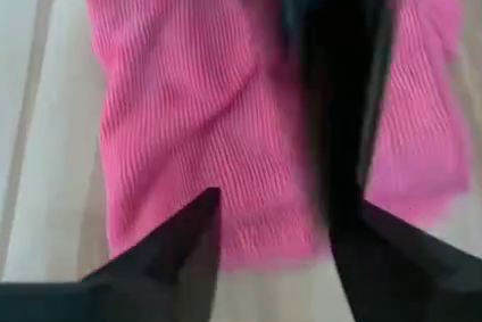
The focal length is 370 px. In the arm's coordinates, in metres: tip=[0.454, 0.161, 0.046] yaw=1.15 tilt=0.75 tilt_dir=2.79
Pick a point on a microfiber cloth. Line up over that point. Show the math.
Microfiber cloth: at (204, 125)
Where the gripper would land: (276, 226)
Error right in the image ~ -0.028 m
Error up in the image ~ 0.039 m
Image right, in the arm's axes = (cos(yaw), sin(yaw)) = (cos(1.15), sin(1.15)) = (0.408, 0.913)
Image up, in the arm's axes = (-sin(yaw), cos(yaw)) = (-0.913, 0.408)
Move = error right * image right + error up * image up = -0.028 * (0.408, 0.913) + 0.039 * (-0.913, 0.408) = (-0.047, -0.010) m
Target = tip + move = (0.454, 0.161) + (-0.047, -0.010) = (0.407, 0.151) m
Distance to move = sqrt((-0.047)**2 + (-0.010)**2) = 0.048 m
Lined up to begin with (within 0.02 m)? 0.048 >= 0.02, so no
